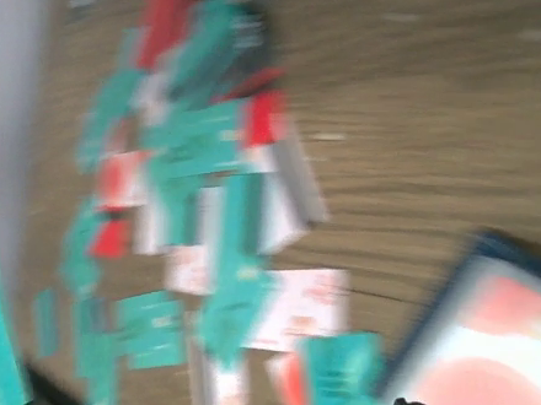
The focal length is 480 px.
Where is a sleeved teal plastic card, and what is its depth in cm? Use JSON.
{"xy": [46, 328], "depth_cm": 61.8}
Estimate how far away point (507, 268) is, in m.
0.197
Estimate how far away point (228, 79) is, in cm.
37.4
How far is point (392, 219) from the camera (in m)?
0.265
